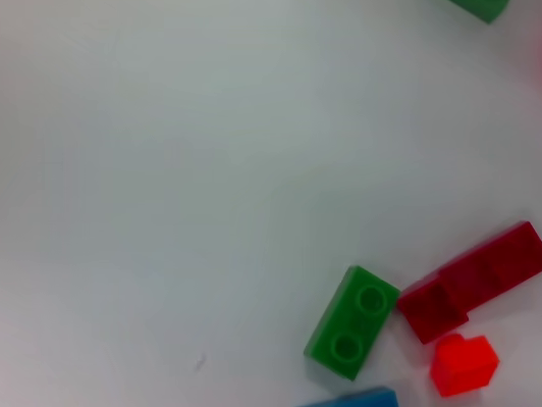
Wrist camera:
**Question:** Tell me the width of the small red block at [464, 365] in the real world. [cm]
**Answer:** 2.0

**Question:** will need to grip the green block at [351, 322], how wide is it
[cm]
**Answer:** 1.7

**Question:** How long is the green block at [351, 322] physically, in cm?
**Answer:** 3.1

**Question:** How much distance lies between the dark red block at [477, 281] and the small red block at [464, 365], point to point, in cm?
**Answer:** 2.7

